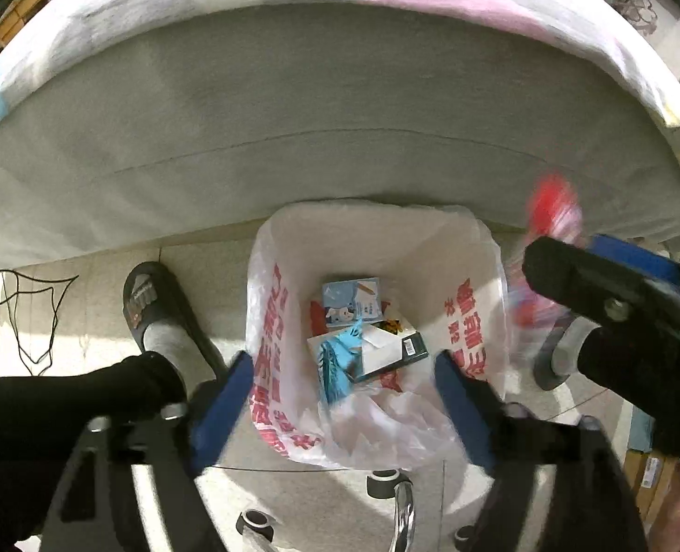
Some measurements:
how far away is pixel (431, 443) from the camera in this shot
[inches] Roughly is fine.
8 in

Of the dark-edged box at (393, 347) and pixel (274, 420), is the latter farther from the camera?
no

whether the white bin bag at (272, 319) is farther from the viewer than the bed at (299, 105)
yes

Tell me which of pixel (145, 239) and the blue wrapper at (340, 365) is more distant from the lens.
the blue wrapper at (340, 365)

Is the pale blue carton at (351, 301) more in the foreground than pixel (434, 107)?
no

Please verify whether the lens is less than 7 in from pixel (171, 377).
no

